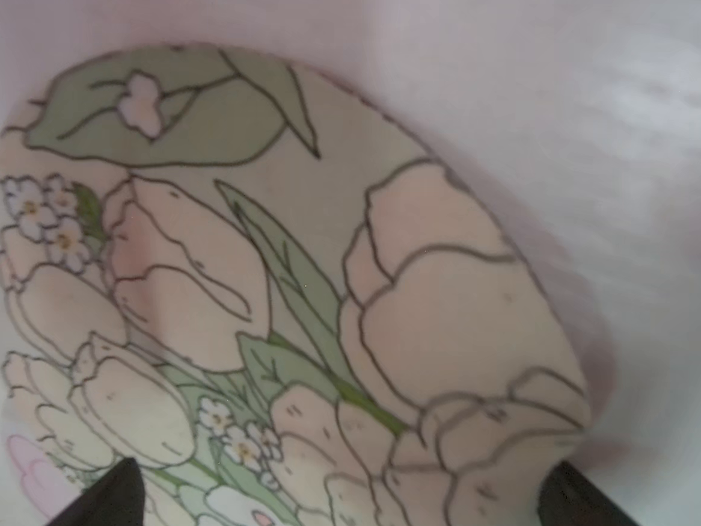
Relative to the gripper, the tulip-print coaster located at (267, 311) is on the left.
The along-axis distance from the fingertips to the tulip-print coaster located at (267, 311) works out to 0.6 inches.
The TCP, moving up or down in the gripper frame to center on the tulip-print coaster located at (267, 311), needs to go 1.3 inches up.
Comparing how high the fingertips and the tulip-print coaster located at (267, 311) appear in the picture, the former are lower.
